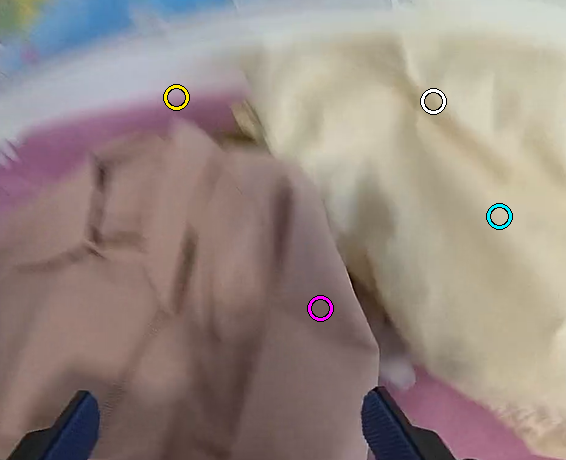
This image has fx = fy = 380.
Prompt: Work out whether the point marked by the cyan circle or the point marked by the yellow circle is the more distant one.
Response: The point marked by the yellow circle.

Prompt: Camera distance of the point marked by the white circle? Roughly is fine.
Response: Roughly 207 millimetres.

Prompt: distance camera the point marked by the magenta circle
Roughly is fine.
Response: Roughly 181 millimetres.

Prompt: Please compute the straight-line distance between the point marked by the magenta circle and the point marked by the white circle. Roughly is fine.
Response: Roughly 142 millimetres.

